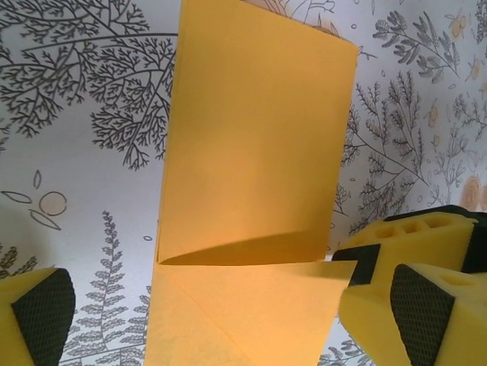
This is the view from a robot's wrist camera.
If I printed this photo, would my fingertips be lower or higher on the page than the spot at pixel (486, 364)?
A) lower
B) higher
B

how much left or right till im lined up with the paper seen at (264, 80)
0.5 in to the right

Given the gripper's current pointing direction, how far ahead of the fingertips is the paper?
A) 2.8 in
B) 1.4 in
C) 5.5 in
A

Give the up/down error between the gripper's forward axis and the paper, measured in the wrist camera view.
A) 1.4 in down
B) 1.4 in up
B

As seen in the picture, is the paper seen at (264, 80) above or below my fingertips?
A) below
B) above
B

